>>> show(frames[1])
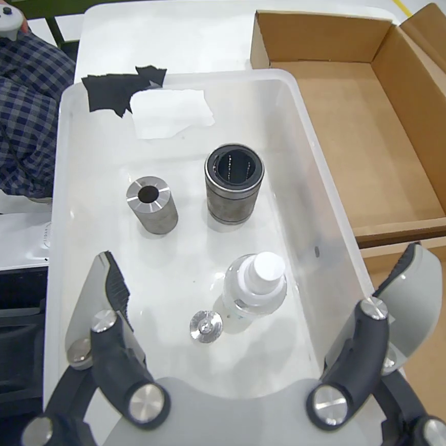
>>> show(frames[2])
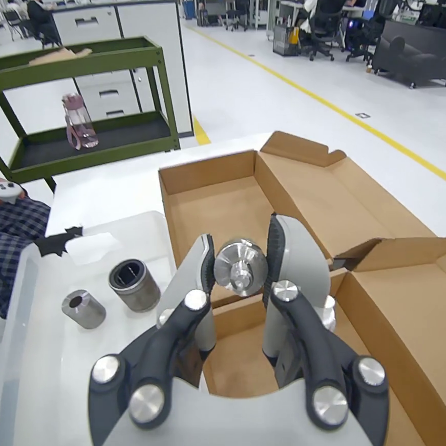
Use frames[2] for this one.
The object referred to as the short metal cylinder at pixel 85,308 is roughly 2.4 inches long.
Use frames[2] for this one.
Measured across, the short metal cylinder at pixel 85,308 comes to 1.5 inches.
